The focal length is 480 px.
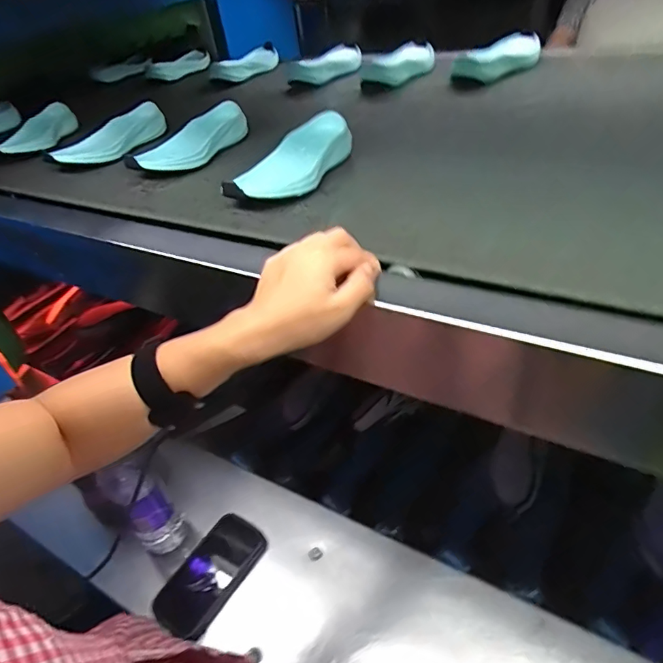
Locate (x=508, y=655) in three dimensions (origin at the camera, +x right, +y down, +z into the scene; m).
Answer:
(0.199, 0.363, 0.537)

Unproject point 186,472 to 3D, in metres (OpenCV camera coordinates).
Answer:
(-0.234, 0.226, 0.770)

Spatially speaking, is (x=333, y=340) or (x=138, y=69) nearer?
(x=333, y=340)

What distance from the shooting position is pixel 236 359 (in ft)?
1.150

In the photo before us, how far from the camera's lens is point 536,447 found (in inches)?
28.93

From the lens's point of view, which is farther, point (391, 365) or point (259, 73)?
point (259, 73)

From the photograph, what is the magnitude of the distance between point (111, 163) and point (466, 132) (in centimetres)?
51.8

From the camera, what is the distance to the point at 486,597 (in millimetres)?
580

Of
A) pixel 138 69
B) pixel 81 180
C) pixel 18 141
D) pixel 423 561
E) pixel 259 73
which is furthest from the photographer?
pixel 138 69

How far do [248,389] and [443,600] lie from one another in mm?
442

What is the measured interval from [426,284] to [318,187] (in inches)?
9.24

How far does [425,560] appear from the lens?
62.5cm

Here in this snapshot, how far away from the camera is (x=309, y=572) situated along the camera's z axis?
0.637m

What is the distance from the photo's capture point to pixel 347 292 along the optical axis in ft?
1.161

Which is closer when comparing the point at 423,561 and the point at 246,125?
the point at 423,561

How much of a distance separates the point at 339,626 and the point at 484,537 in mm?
260

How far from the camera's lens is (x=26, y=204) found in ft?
2.084

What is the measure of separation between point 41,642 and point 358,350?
52.0 cm

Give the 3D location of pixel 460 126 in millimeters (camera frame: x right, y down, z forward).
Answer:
(182, -289, 676)

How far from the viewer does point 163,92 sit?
104.2cm

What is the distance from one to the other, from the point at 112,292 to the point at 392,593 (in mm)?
996

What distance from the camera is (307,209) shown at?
51.6 centimetres

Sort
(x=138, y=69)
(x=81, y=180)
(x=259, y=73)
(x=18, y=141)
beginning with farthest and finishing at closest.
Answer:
(x=138, y=69)
(x=259, y=73)
(x=18, y=141)
(x=81, y=180)
